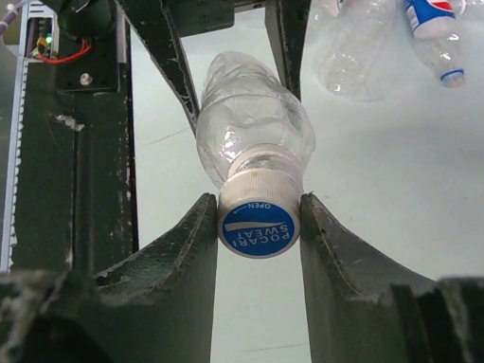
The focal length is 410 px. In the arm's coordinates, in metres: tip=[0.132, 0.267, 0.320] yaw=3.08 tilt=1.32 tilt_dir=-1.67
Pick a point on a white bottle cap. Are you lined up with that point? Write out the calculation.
White bottle cap: at (261, 191)
Going straight down, the gripper lands at: (259, 201)
Offset right in the picture ≈ -0.001 m
Offset up in the picture ≈ -0.001 m
Picture right, in the arm's axes = (cos(yaw), sin(yaw)) = (cos(3.08), sin(3.08)) = (-0.998, 0.062)
Picture up, in the arm's axes = (-sin(yaw), cos(yaw)) = (-0.062, -0.998)
Move = offset right × picture right + offset up × picture up = -0.001 × (-0.998, 0.062) + (-0.001) × (-0.062, -0.998) = (0.001, 0.001) m
New position = tip + move = (0.132, 0.267) + (0.001, 0.001) = (0.133, 0.268) m
Length of the move = √(0.001² + 0.001²) = 0.001 m
Lined up (within 0.02 m)? 0.001 < 0.02, so yes
